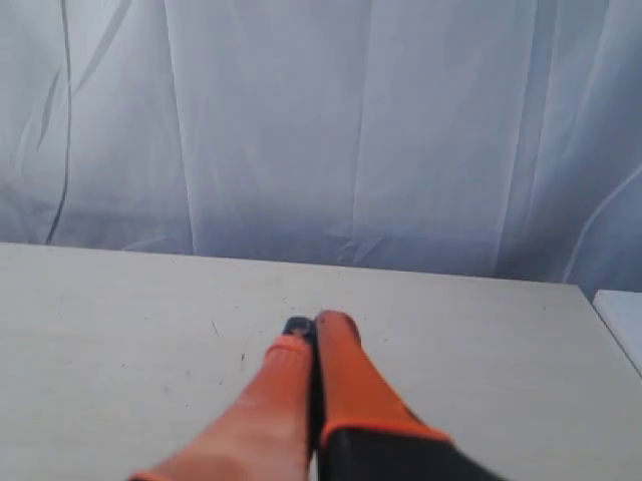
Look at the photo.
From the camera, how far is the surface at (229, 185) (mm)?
Its depth is about 715 mm.
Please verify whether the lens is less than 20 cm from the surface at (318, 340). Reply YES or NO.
YES
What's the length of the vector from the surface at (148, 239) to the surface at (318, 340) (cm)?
Around 71.7 cm.
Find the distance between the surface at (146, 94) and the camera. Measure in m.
It's 0.652 m away.
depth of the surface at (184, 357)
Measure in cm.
Depth: 52.7 cm.
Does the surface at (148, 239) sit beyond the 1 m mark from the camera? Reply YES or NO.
NO
